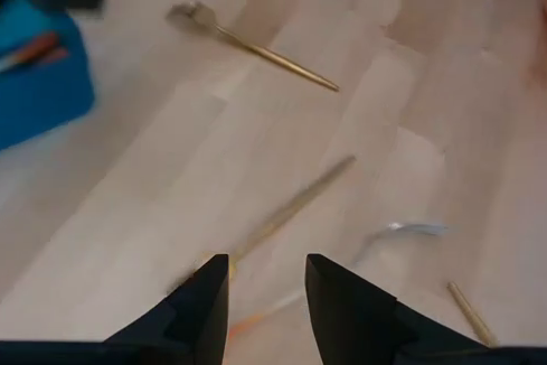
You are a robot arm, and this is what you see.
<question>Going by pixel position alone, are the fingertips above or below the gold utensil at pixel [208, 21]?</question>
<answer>below</answer>
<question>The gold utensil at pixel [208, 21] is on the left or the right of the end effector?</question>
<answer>left</answer>
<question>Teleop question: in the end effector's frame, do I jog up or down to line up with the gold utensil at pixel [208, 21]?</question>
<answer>up</answer>
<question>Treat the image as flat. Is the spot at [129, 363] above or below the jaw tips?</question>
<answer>below</answer>
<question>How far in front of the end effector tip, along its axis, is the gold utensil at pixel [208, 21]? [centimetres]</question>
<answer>29.8</answer>
